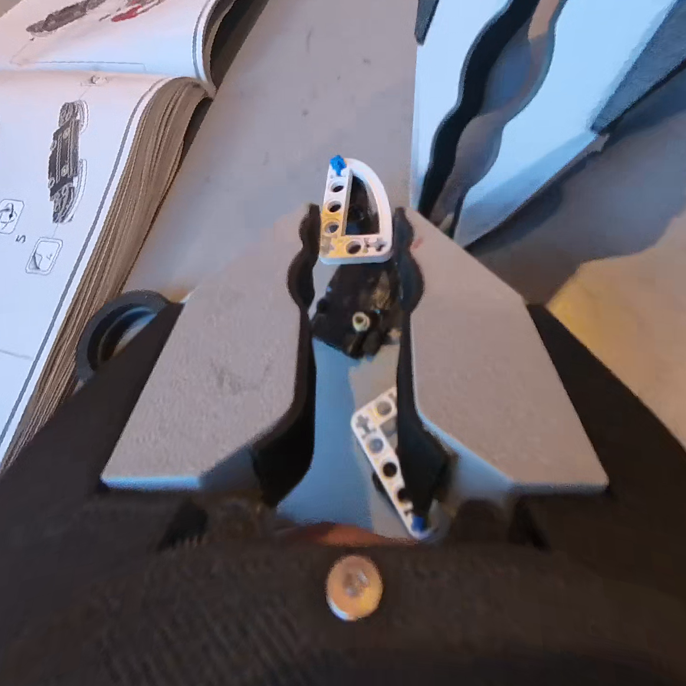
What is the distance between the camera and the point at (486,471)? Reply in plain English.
The distance between the camera and the point at (486,471) comes out to 69 mm.
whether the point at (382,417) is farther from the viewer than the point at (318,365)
Nope
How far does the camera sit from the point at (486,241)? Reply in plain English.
The point at (486,241) appears at a camera distance of 176 mm.
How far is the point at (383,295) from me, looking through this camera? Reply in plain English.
The camera depth at the point at (383,295) is 171 mm.
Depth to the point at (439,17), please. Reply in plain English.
The distance between the lens and the point at (439,17) is 138 mm.
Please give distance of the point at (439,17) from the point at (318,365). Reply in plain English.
The distance from the point at (439,17) to the point at (318,365) is 127 mm.
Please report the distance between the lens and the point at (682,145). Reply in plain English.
The point at (682,145) is at a depth of 165 mm.
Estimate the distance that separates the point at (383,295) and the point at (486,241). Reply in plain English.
Straight-line distance, the point at (383,295) to the point at (486,241): 46 mm.
